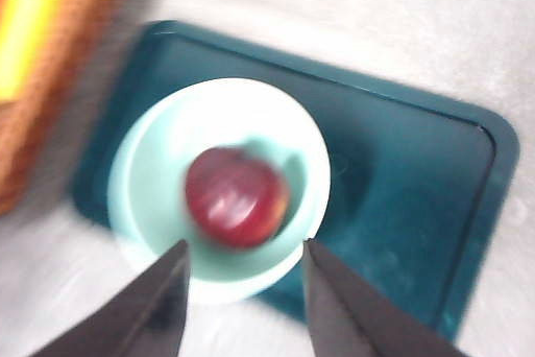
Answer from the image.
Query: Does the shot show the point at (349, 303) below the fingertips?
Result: Yes.
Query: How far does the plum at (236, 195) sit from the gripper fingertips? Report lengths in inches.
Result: 5.0 in.
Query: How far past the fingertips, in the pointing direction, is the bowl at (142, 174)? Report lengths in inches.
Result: 6.0 in.
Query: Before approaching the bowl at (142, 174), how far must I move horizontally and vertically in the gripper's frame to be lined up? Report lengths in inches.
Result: Left: 2.4 in, down: 1.9 in.
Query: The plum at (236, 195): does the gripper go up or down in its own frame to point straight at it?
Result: Down.
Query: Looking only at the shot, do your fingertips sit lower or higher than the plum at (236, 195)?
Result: Lower.
